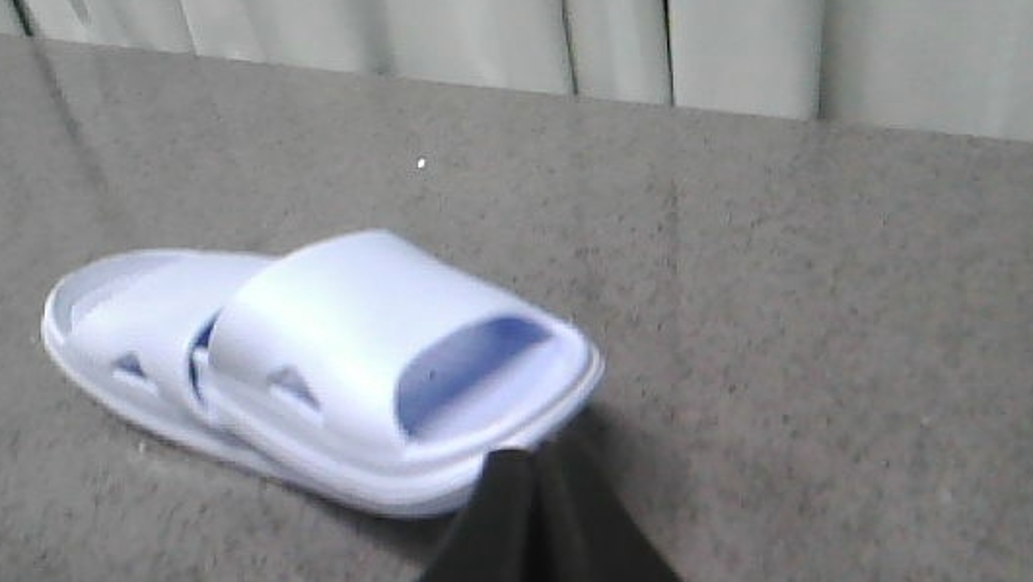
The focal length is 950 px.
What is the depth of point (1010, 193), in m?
0.498
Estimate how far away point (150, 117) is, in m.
0.726
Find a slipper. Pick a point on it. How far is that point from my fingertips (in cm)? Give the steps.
Where the fingertips would meet: at (544, 513), depth ≈ 11.7 cm
Slipper: at (351, 370), depth ≈ 30.0 cm
Forward = object depth − fingertip depth = 30.0 − 11.7 = 18.3 cm
Right of the fingertips ≈ -6.0 cm
Down from the fingertips ≈ 0.5 cm
Distance = √(forward² + right² + down²) = √(18.3² + (-6.0)² + 0.5²) = 19.3 cm
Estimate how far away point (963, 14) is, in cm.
53.7
